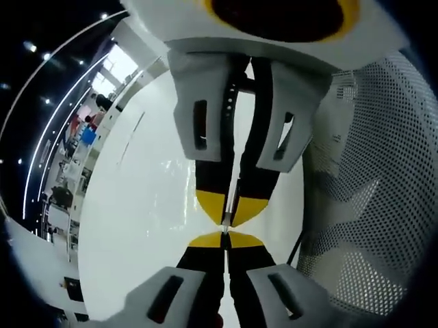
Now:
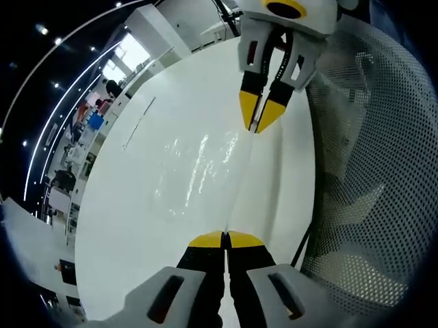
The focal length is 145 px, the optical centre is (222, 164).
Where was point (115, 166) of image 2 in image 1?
[111, 182]
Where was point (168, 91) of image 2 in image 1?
[158, 104]
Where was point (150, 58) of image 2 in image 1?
[138, 69]
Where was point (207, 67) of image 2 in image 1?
hidden
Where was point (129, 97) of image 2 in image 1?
[120, 110]
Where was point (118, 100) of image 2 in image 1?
[109, 114]
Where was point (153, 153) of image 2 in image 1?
[148, 168]
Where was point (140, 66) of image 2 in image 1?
[129, 78]
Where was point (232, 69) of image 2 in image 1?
hidden
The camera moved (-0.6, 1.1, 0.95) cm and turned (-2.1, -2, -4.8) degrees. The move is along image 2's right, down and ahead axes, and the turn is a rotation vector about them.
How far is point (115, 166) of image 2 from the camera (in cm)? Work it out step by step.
In image 1: (111, 182)
Lens distortion: too large to triangulate
Depth by eye ≈ 45.8 cm
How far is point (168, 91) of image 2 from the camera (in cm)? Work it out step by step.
In image 1: (158, 104)
Lens distortion: too large to triangulate
Depth by eye ≈ 52.6 cm
